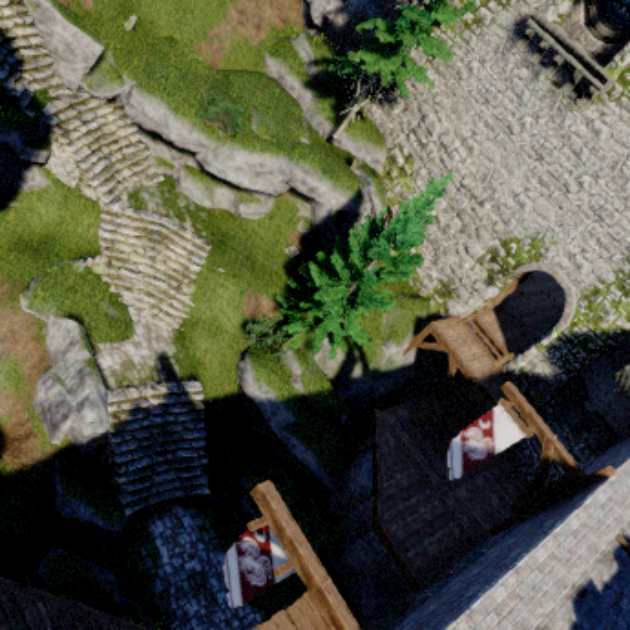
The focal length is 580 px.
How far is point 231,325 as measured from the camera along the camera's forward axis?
2294 cm

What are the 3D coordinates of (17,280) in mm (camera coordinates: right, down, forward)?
(-10234, -1163, 19150)

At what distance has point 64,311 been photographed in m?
19.1

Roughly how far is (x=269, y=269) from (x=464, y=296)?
31.4 ft

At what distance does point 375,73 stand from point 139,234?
1239cm

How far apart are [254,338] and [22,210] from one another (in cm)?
968

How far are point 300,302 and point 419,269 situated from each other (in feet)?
25.3

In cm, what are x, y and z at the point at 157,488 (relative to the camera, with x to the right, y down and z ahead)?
(-542, 598, 1887)

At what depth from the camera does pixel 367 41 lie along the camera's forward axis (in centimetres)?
2767

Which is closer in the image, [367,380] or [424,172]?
[367,380]

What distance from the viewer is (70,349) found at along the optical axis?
1778 centimetres

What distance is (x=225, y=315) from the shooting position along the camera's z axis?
2290 cm

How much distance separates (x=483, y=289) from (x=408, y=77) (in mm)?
9551

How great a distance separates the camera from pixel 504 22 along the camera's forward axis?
2742 centimetres

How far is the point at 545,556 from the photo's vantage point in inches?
461

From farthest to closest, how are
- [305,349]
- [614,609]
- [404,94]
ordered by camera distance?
[404,94], [305,349], [614,609]

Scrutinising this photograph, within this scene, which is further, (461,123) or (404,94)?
(461,123)

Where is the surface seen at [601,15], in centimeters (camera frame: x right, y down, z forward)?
(1039, -1085, 2585)

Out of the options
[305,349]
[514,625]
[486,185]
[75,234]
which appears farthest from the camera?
[486,185]

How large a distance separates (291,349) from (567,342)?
462 inches

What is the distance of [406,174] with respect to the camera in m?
29.7

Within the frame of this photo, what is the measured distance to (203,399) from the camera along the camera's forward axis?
21.7 m
